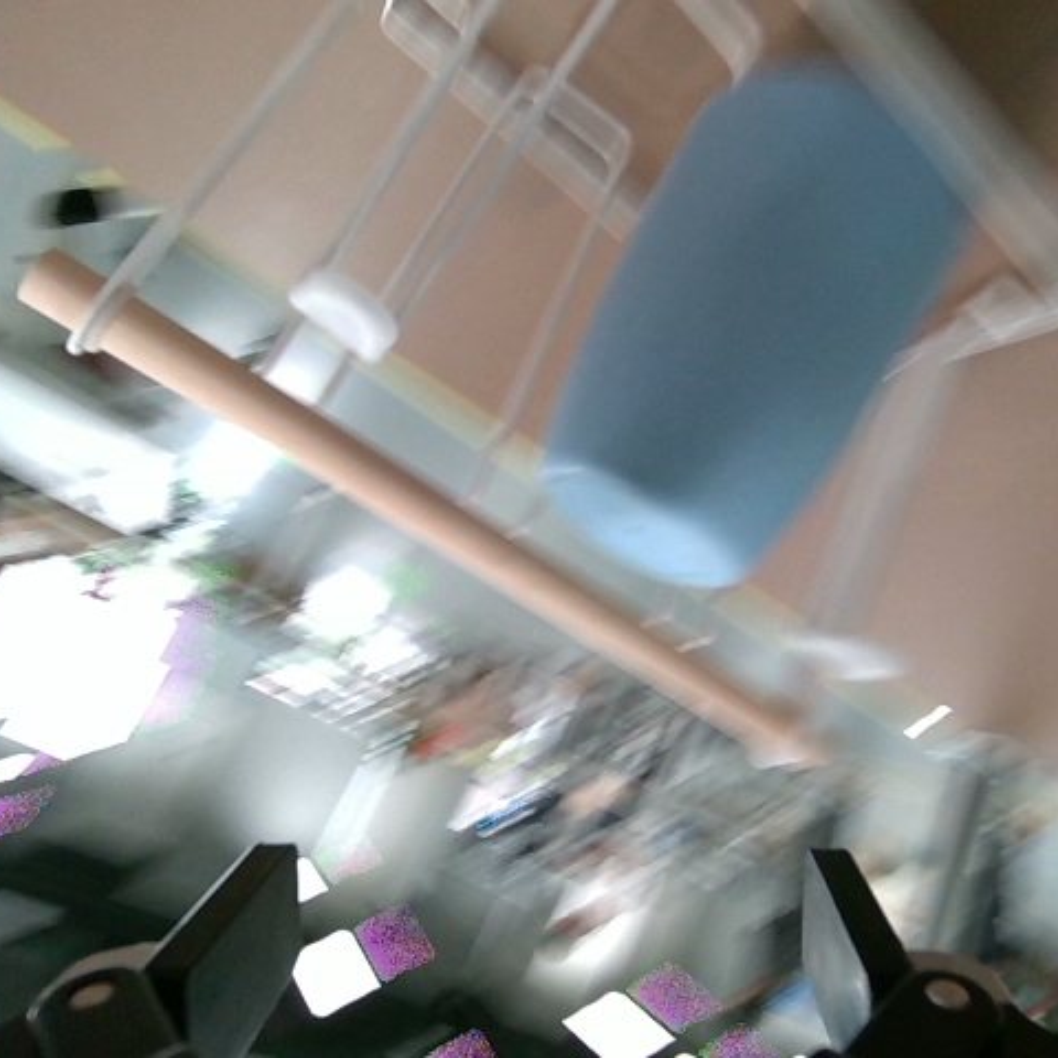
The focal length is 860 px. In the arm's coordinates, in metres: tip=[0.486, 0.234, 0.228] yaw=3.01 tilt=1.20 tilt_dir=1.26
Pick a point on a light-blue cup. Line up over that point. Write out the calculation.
Light-blue cup: pixel (759, 331)
Going straight down, the gripper lands at: (919, 42)
Offset right in the picture ≈ -0.007 m
Offset up in the picture ≈ -0.004 m
Picture right, in the arm's axes = (cos(yaw), sin(yaw)) = (cos(3.01), sin(3.01)) = (-0.991, 0.131)
Picture up, in the arm's axes = (-sin(yaw), cos(yaw)) = (-0.131, -0.991)
Move = offset right · picture right + offset up · picture up = -0.007 · (-0.991, 0.131) + (-0.004) · (-0.131, -0.991) = (0.007, 0.003) m
New position = tip + move = (0.486, 0.234) + (0.007, 0.003) = (0.493, 0.237) m
Distance to move = √(0.007² + 0.003²) = 0.008 m
Lined up already (within 0.02 m)? 0.008 < 0.02, so yes
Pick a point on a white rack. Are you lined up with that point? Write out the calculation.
White rack: pixel (497, 133)
Going straight down, the gripper lands at: (919, 42)
Offset right in the picture ≈ -0.138 m
Offset up in the picture ≈ -0.088 m
Picture right, in the arm's axes = (cos(yaw), sin(yaw)) = (cos(3.01), sin(3.01)) = (-0.991, 0.131)
Picture up, in the arm's axes = (-sin(yaw), cos(yaw)) = (-0.131, -0.991)
Move = offset right · picture right + offset up · picture up = -0.138 · (-0.991, 0.131) + (-0.088) · (-0.131, -0.991) = (0.148, 0.069) m
New position = tip + move = (0.486, 0.234) + (0.148, 0.069) = (0.634, 0.303) m
Distance to move = √(0.148² + 0.069²) = 0.163 m
Lined up (within 0.02 m)? 0.163 ≥ 0.02, so no
